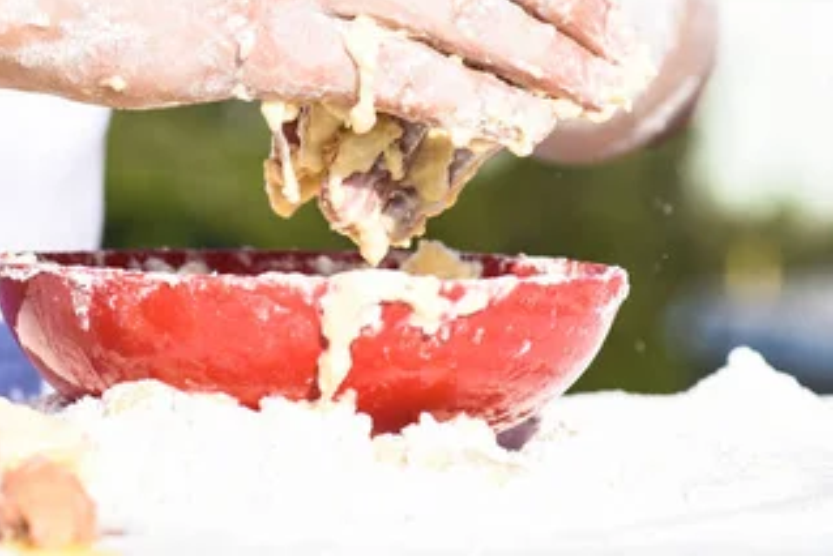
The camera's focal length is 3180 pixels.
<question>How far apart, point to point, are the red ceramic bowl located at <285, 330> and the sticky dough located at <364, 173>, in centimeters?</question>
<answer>8.2 centimeters</answer>
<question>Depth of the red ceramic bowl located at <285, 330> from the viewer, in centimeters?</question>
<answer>93.2 centimeters</answer>
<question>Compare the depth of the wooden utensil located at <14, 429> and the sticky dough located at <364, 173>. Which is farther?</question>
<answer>The sticky dough</answer>
